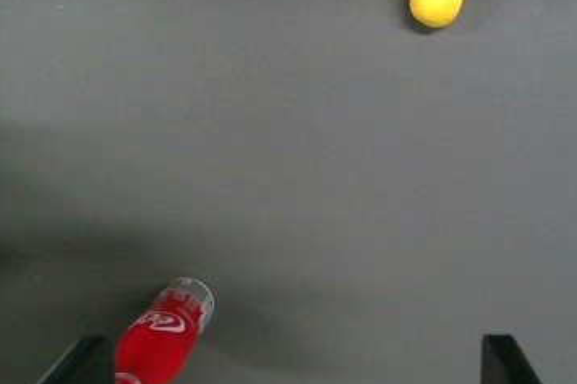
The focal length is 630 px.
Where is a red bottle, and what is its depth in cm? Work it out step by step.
Position in the image: (154, 347)
Edge pixels: (130, 328), (179, 371)
Span in the image = sqrt((179 - 130)**2 + (371 - 328)**2) = 65 px
Real span ~ 5.1 cm
Depth = focal length * real span / span in the image = 630 * 5.1 / 65 = 49.4 cm
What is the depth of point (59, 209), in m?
0.594
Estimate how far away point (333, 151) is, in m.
0.583
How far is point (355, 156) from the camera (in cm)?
58.3
